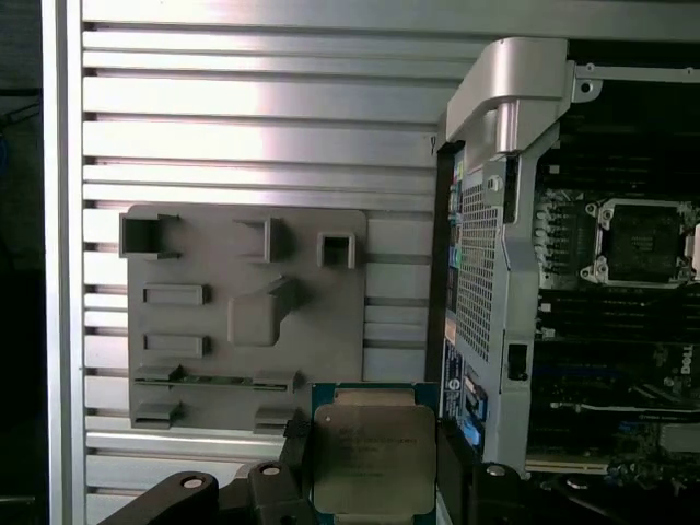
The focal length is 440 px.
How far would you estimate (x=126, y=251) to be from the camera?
1.179 ft

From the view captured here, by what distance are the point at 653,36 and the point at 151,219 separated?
0.466m

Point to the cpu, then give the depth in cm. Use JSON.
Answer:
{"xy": [375, 457], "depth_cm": 15.0}

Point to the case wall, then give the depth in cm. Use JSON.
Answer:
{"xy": [492, 272], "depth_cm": 25.5}

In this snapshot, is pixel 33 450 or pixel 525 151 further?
pixel 33 450

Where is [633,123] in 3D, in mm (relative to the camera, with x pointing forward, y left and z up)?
(338, -225, 114)

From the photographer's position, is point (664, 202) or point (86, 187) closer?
point (664, 202)

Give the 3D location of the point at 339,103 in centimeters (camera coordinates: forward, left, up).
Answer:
(38.9, 0.7, 14.7)

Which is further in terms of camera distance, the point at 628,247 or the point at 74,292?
the point at 74,292

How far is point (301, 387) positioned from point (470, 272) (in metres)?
0.194

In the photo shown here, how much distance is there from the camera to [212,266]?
1.299 ft

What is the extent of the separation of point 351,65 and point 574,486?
37.0 cm

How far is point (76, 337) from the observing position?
41.1 cm

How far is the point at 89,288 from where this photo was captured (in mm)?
410

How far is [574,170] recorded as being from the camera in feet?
1.194

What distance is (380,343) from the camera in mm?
405

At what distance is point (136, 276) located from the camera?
0.398 m

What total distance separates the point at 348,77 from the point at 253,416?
1.059ft

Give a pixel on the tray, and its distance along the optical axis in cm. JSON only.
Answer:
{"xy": [246, 317], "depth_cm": 25.7}

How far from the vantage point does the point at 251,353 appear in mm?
401
